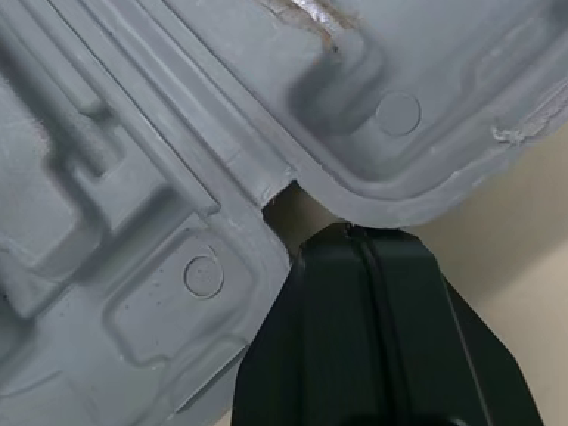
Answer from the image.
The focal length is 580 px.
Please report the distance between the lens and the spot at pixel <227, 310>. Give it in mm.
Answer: 102
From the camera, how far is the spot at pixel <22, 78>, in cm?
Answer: 11.6
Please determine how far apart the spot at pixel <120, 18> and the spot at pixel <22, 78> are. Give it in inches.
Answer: 1.0
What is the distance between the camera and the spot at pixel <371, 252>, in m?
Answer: 0.082
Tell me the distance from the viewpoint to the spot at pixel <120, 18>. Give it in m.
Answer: 0.108
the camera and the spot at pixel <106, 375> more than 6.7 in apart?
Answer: nope
